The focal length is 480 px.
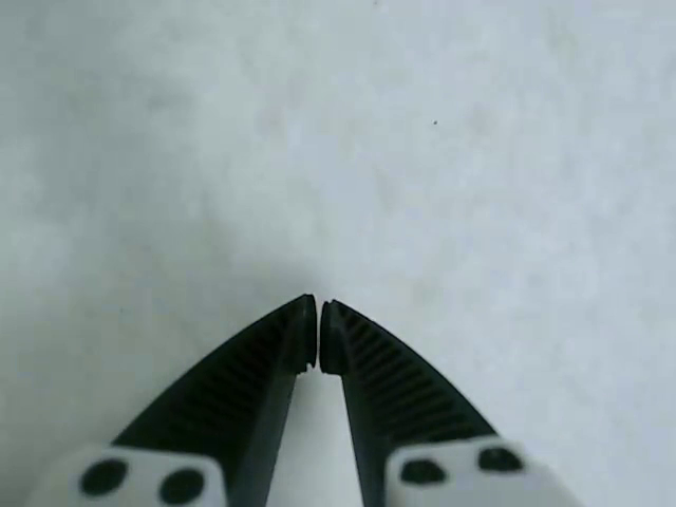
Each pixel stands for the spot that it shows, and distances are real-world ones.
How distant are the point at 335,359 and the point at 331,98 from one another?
0.078 metres

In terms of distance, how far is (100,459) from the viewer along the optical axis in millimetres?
76

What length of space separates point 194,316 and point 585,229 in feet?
0.384

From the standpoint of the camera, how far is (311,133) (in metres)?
0.146

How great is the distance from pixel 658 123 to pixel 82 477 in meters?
0.168

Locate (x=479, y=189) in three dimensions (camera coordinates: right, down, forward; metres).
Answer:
(0.044, -0.017, 0.143)

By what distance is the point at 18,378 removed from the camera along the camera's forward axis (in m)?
0.139

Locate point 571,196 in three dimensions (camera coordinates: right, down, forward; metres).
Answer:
(0.070, -0.015, 0.142)

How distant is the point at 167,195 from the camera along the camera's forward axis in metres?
0.144

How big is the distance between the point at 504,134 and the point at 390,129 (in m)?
0.034

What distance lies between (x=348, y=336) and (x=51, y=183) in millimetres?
101

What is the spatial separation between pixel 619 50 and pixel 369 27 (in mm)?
76

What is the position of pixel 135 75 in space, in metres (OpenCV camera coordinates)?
(-0.060, -0.052, 0.147)

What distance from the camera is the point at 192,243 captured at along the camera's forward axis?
14.2cm

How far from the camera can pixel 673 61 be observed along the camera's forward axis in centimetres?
14.5

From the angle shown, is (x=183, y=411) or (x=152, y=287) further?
(x=152, y=287)

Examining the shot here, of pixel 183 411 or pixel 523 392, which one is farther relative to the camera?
pixel 523 392

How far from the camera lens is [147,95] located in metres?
0.146

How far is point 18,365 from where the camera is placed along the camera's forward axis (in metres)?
0.140

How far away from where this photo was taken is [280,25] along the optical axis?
14.9 cm

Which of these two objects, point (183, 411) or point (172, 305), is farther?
point (172, 305)
